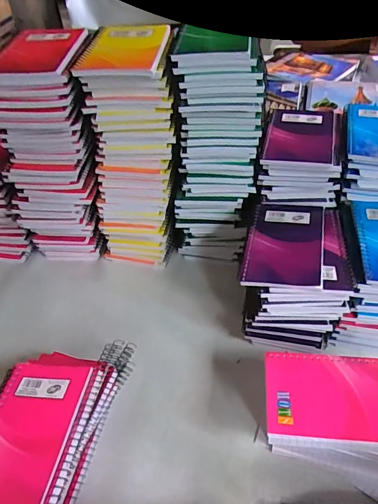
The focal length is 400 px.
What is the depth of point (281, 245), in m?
0.436
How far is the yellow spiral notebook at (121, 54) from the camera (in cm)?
42.7
